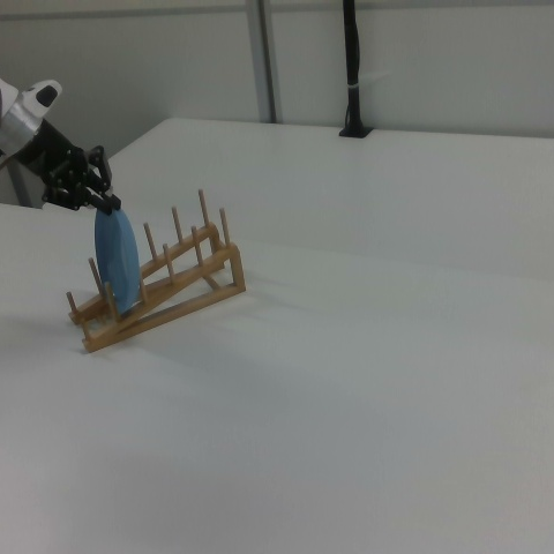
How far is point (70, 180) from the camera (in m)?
1.09
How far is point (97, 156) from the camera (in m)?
1.06
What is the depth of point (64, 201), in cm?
111.9
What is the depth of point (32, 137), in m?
1.02
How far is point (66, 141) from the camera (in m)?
1.06
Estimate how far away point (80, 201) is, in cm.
112.7
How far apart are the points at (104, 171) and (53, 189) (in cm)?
9.4
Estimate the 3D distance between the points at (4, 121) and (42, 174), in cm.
10.1
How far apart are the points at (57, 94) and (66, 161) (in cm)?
9.9
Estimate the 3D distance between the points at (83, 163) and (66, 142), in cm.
4.0
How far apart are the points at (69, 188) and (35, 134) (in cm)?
10.6
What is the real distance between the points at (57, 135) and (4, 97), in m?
0.10
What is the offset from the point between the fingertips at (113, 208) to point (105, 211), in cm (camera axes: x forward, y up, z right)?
-0.8, -0.6, -1.2
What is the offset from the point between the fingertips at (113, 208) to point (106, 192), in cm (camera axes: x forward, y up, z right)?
-3.2, 2.3, -0.5
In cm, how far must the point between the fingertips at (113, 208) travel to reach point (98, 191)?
5.0
